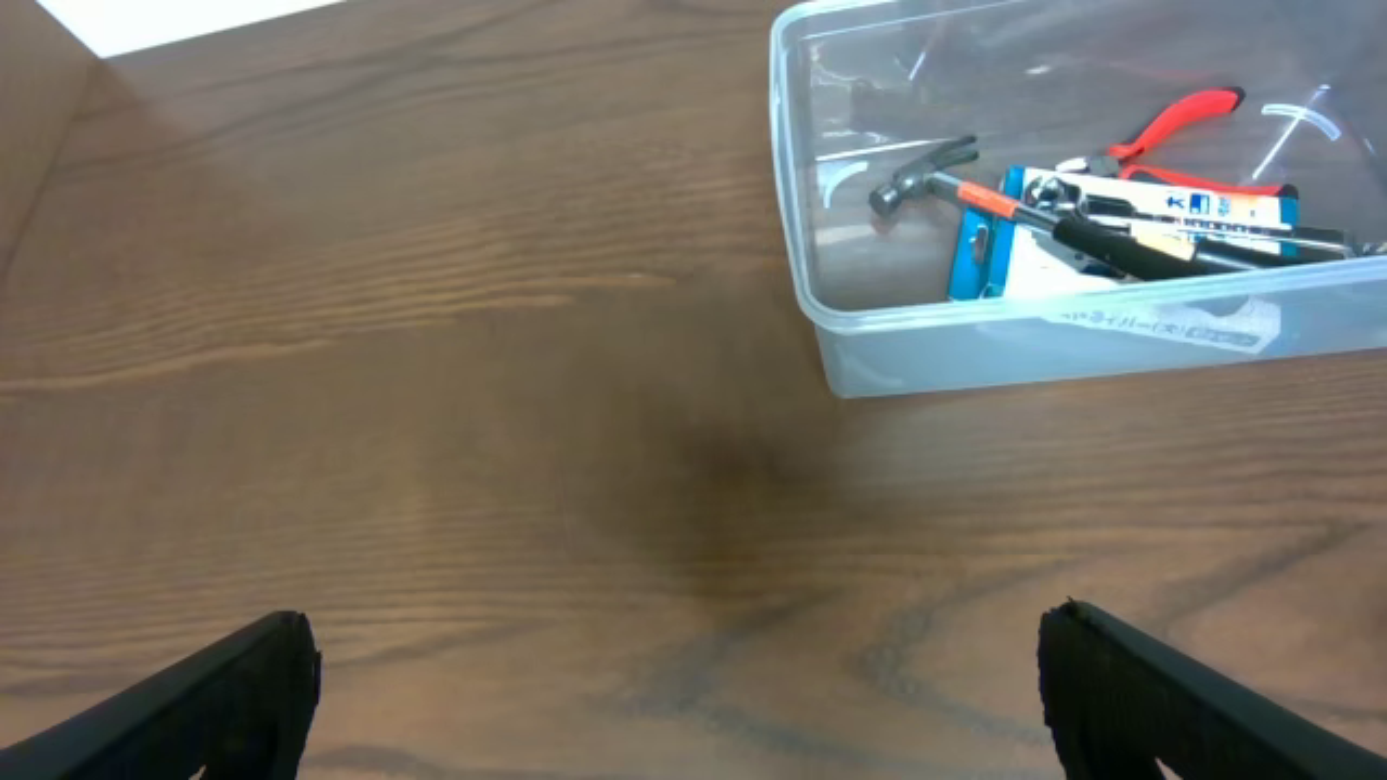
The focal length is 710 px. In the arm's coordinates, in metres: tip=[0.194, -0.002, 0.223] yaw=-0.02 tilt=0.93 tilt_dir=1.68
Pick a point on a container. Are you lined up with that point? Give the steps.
Container: pixel (1043, 74)
Spot straight below the gripper: (786, 708)
Offset right in the image ≈ 0.164 m
Offset up in the image ≈ 0.325 m
Image right, in the arm's axes = (cos(yaw), sin(yaw)) = (cos(-0.02), sin(-0.02)) = (1.000, -0.020)
Image up, in the arm's axes = (-sin(yaw), cos(yaw)) = (0.020, 1.000)
Move = offset right * image right + offset up * image up = 0.164 * (1.000, -0.020) + 0.325 * (0.020, 1.000) = (0.171, 0.322) m
New position = tip + move = (0.194, -0.002) + (0.171, 0.322) = (0.365, 0.320) m
Length of the move = sqrt(0.171^2 + 0.322^2) = 0.365 m
Lined up (within 0.02 m)? 0.365 >= 0.02, so no
